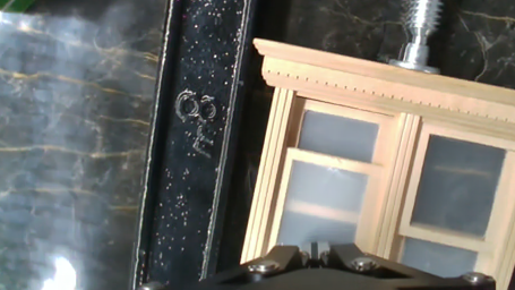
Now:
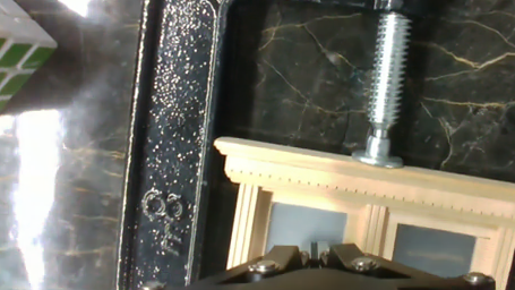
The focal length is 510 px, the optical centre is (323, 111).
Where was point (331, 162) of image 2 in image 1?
[369, 65]
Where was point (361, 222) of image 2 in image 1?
[393, 132]
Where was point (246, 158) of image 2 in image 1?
[284, 58]
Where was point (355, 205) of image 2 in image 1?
[389, 114]
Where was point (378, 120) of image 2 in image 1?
[418, 25]
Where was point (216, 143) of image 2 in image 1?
[255, 41]
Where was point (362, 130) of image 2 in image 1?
[399, 41]
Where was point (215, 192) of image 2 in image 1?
[249, 97]
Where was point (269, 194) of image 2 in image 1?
[303, 100]
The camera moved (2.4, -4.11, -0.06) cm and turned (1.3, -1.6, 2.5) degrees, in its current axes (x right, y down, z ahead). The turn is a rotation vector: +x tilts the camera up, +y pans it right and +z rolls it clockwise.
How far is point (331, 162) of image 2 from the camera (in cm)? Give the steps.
Same point in image 1: (369, 65)
Lens distortion: small
With the camera's turn undone = (369, 65) rotated by (-1.3, 1.6, -2.5) degrees = (381, 74)
Shift in y = 74 - 162 = -88 px
Pixels from centre = 74 - 111 = -37 px
Depth = (focal length × move down - pixels from centre × move ahead) / shift = (510 × (-4.11) - (-37) × (-0.06)) / (-88) = (-2096.1 - 2.22) / (-88) = -2098.32 / (-88) = 23.8 cm
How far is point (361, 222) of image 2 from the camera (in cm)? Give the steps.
Same point in image 1: (393, 132)
Lens distortion: small
With the camera's turn undone = (393, 132) rotated by (-1.3, 1.6, -2.5) degrees = (409, 140)
Shift in y = 140 - 222 = -82 px
Pixels from centre = 140 - 111 = 29 px
Depth = (focal length × move down - pixels from centre × move ahead) / shift = (510 × (-4.11) - 29 × (-0.06)) / (-82) = (-2096.1 - (-1.74)) / (-82) = -2094.36 / (-82) = 25.5 cm
